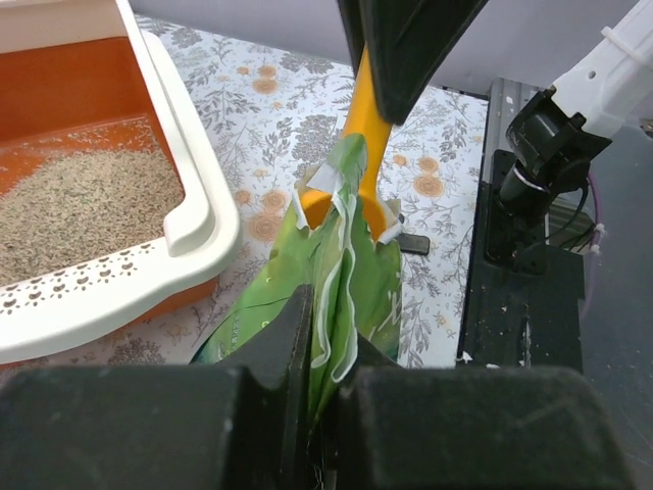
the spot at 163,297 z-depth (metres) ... 0.300
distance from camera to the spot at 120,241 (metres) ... 0.422
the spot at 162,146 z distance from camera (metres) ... 0.519
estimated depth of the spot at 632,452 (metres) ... 0.355
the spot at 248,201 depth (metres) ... 0.489
